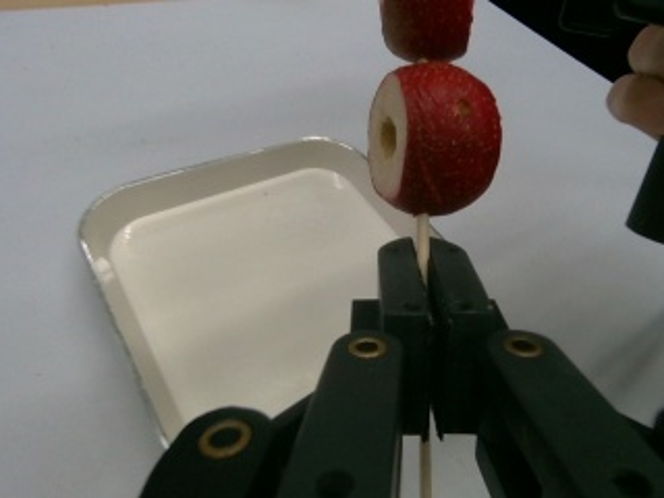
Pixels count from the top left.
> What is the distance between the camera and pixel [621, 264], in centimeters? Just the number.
26.0
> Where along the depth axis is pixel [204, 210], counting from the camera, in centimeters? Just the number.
24.3
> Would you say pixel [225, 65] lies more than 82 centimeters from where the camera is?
no
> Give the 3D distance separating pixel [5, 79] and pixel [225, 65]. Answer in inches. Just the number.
5.3
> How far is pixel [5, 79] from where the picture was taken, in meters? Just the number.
0.295
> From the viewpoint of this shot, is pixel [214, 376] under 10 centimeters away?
no
